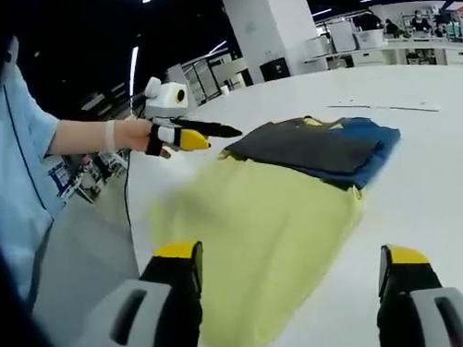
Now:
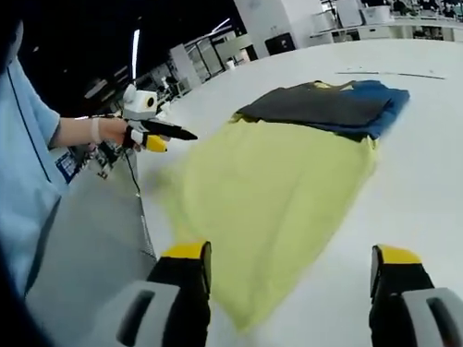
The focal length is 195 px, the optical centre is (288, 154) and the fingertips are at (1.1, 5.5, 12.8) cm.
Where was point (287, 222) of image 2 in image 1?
[271, 274]
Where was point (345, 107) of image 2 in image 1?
[333, 150]
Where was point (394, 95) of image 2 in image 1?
[384, 135]
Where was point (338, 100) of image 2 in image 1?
[327, 141]
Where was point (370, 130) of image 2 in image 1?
[356, 179]
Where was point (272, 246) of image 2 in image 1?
[256, 295]
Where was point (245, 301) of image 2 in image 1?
[231, 338]
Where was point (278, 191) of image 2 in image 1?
[262, 241]
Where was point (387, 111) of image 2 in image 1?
[376, 154]
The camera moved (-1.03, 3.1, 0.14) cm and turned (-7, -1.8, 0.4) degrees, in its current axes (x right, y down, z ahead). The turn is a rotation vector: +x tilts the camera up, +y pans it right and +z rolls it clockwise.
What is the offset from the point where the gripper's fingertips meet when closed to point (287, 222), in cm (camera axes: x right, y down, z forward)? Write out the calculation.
Same point in image 1: (271, 274)
Lens distortion: too large to triangulate
Depth by eye ~ 17.3 cm
Right of the camera ~ 0.0 cm
Down from the camera ~ 6.4 cm
Offset = (right, down, depth) - fingertips = (0.0, 6.4, 17.3) - (1.1, 5.5, 12.8) = (-1.1, 0.9, 4.5) cm
Between the fingers? no
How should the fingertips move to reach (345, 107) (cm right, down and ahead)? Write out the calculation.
Same point in image 1: (333, 150)
Lens distortion: too large to triangulate
Depth by eye ~ 29.4 cm
Right of the camera ~ 9.0 cm
Down from the camera ~ -7.4 cm
Offset = (right, down, depth) - fingertips = (9.0, -7.4, 29.4) - (1.1, 5.5, 12.8) = (7.9, -12.9, 16.6) cm
Between the fingers? no
